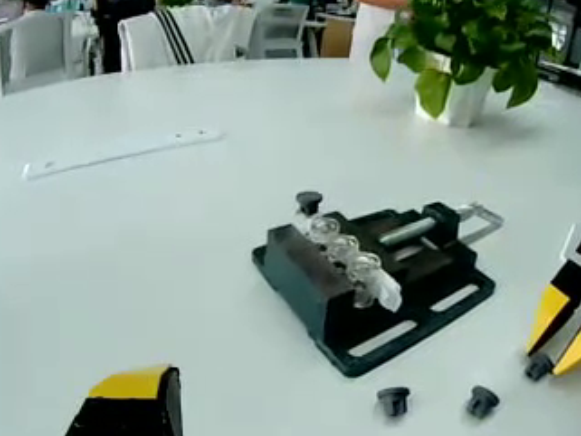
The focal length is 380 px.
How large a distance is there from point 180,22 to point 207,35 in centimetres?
9.8

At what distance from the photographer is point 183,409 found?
0.649 ft

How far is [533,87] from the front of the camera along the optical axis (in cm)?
57.9

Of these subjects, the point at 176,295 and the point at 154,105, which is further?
the point at 154,105

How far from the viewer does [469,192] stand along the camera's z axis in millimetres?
437

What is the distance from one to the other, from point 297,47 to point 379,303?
10.772 feet

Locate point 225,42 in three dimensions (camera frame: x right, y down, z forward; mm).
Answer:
(-229, -536, 1105)

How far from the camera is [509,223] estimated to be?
1.240ft

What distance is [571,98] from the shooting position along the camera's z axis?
4.117 feet

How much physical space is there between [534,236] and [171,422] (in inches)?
15.74

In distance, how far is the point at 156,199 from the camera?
0.397 metres

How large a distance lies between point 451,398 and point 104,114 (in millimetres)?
697

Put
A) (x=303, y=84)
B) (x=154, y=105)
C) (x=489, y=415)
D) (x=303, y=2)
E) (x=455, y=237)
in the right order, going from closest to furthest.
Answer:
(x=489, y=415) < (x=455, y=237) < (x=154, y=105) < (x=303, y=84) < (x=303, y=2)

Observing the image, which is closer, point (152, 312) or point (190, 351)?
point (190, 351)

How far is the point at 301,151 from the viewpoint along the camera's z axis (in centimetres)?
52.1

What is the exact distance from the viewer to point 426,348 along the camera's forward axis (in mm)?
237

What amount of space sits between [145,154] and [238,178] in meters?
0.155

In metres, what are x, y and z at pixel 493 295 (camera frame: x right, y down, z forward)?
(0.163, 0.066, 0.278)

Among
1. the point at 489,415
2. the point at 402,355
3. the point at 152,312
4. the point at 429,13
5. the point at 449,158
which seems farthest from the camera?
the point at 429,13

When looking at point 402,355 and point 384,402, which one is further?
point 402,355

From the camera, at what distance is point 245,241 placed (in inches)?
13.45

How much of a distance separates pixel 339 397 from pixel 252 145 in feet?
1.285

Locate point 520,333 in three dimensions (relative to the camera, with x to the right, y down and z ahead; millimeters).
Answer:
(167, 91, 241)
